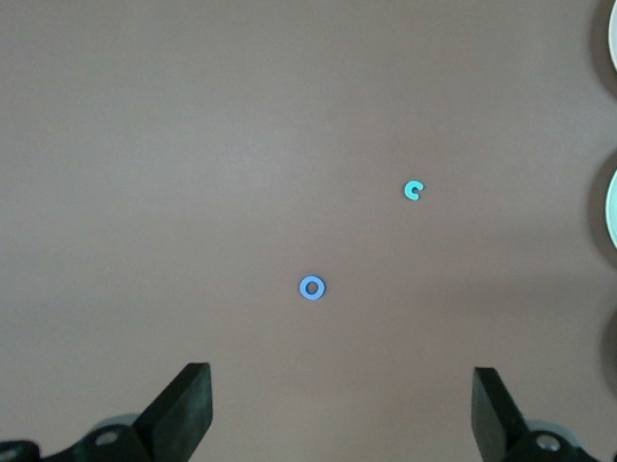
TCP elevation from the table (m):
0.440
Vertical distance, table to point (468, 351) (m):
0.000
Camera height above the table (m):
0.600
